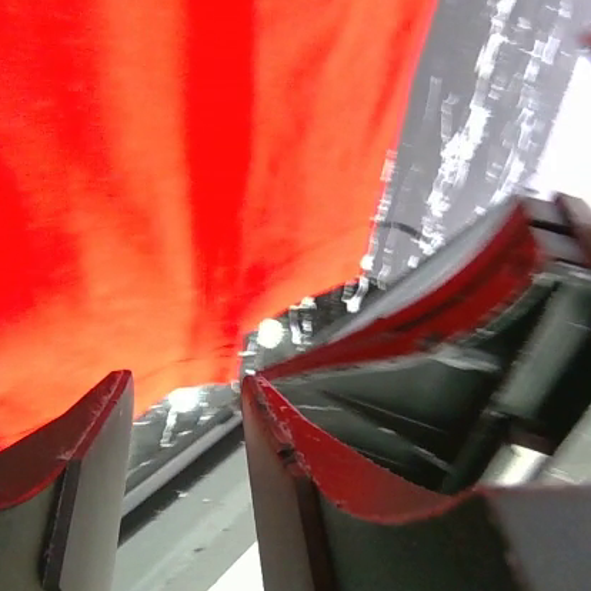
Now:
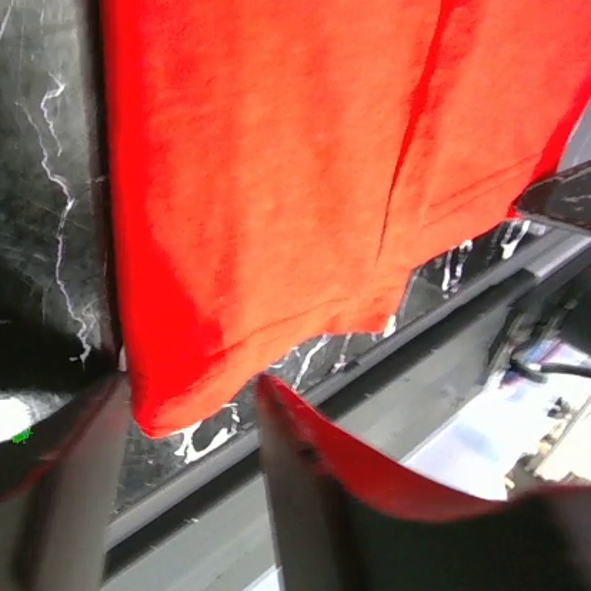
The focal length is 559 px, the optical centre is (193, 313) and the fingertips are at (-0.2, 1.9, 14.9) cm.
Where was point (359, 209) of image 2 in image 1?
[181, 282]
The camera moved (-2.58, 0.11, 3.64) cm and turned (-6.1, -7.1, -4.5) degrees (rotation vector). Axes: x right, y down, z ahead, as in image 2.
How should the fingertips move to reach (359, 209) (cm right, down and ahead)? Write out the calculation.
In image 1: (181, 282)
Lens distortion: small
Without the rotation = (181, 282) rotated by (6.1, 7.1, 4.5) degrees = (256, 223)
Parallax in x = 256 - 359 = -103 px
Pixels from centre = 256 - 193 = 63 px
Depth = (focal length * move right - pixels from centre * move ahead) / parallax = (559 * (-2.58) - 63 * 3.64) / (-103) = (-1442.22 - 229.32) / (-103) = -1671.54 / (-103) = 16.2 cm
Right of the camera = (x - centre x) * depth / focal length = (359 - 193) * 16.2 / 559 = 4.8 cm
Down from the camera = (y - centre y) * depth / focal length = (209 - 313) * 16.2 / 559 = -3.0 cm
Offset = (right, down, depth) - fingertips = (4.8, -3.0, 16.2) - (-0.2, 1.9, 14.9) = (5.0, -4.9, 1.3) cm
Between the fingers? no
